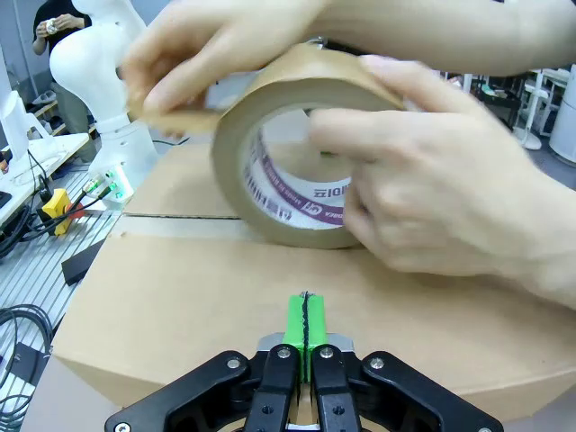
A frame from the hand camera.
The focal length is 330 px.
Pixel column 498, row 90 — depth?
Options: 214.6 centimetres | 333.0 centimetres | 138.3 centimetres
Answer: 214.6 centimetres
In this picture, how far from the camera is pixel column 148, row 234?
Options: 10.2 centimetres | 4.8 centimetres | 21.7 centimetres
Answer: 21.7 centimetres
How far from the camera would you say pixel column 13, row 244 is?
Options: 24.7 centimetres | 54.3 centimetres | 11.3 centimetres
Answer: 54.3 centimetres
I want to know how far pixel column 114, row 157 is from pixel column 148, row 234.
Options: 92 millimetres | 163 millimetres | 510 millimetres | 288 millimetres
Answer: 510 millimetres
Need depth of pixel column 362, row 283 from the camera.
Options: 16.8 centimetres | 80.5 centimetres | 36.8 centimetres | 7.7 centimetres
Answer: 16.8 centimetres
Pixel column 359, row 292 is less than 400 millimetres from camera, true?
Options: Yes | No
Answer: Yes
